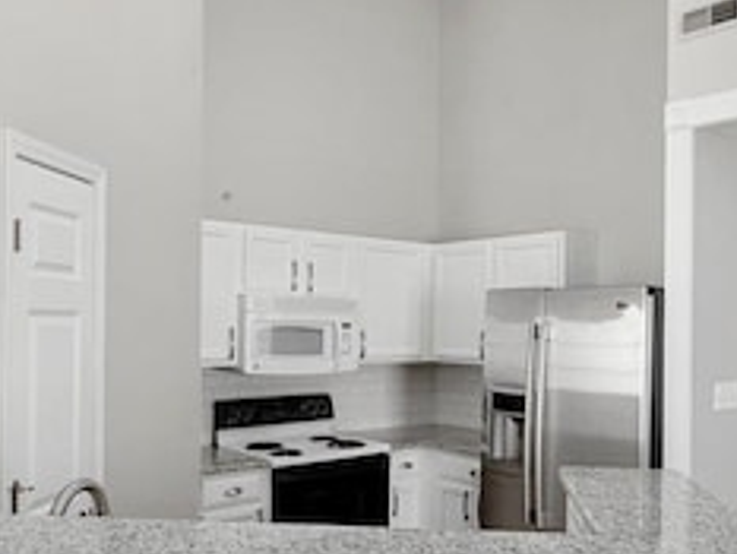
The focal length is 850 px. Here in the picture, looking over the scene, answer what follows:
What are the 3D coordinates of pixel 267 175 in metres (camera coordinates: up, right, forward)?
(0.57, -0.56, 4.99)

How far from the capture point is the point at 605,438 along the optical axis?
3.37 meters

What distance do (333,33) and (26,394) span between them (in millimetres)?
3219

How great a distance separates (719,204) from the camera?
3157 millimetres

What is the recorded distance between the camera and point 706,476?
3.09 meters

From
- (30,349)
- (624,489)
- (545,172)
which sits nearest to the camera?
(624,489)

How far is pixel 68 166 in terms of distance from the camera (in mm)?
2880

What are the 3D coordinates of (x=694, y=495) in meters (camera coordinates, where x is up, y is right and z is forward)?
(-0.46, 0.68, 1.71)

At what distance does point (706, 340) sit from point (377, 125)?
2698 mm

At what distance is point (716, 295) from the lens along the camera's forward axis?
316 centimetres

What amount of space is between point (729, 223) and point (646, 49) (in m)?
1.28

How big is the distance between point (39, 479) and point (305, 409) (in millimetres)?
2236

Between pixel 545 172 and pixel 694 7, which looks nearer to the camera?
pixel 694 7

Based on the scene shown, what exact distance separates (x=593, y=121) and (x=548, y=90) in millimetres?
372

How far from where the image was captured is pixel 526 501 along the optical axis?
150 inches

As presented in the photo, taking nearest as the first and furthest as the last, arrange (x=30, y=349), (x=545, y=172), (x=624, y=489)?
(x=624, y=489) < (x=30, y=349) < (x=545, y=172)

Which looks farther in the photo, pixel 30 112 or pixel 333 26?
pixel 333 26

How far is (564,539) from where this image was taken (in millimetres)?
1339

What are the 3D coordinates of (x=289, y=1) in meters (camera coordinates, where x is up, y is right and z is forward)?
(1.58, -0.44, 5.09)

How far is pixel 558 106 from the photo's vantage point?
4583mm

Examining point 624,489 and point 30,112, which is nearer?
point 624,489

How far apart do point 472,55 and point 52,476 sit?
11.3 feet

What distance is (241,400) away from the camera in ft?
15.3
